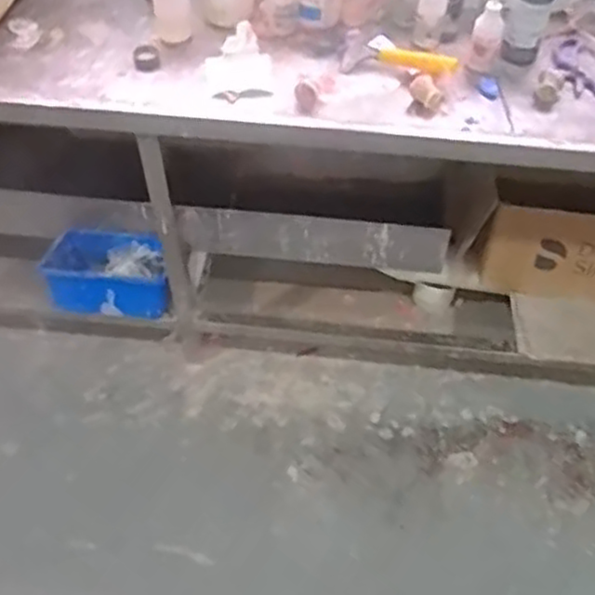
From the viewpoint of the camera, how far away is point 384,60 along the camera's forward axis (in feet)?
4.240

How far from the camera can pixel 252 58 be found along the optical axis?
1.313 metres

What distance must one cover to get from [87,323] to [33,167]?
15.99 inches

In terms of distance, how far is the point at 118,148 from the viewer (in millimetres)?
1816

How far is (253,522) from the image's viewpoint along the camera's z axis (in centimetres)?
161.8

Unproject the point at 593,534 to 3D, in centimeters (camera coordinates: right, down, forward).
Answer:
(60.0, 48.0, 145.8)

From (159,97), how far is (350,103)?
12.90 inches

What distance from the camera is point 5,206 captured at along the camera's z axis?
180.4cm

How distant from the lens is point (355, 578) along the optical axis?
1.482 m

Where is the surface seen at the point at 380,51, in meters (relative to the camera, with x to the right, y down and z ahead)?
(0.147, -0.433, 1.305)

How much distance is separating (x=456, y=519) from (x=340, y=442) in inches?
11.68

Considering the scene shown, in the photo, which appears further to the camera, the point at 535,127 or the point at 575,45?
the point at 575,45

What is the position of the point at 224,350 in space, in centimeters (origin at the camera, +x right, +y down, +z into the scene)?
(-18.1, 13.4, 182.3)

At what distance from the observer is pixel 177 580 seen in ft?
5.261

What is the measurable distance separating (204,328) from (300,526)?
506mm

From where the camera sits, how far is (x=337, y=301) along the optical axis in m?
1.875

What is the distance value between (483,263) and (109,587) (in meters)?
1.114

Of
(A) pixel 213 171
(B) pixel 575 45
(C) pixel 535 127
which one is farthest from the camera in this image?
(A) pixel 213 171

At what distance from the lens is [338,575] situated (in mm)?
1502

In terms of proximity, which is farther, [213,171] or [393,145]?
[213,171]

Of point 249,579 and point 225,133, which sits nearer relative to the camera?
point 225,133

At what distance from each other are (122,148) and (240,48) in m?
0.600

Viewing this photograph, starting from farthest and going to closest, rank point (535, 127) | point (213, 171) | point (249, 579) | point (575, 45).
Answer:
point (213, 171) > point (249, 579) > point (575, 45) > point (535, 127)
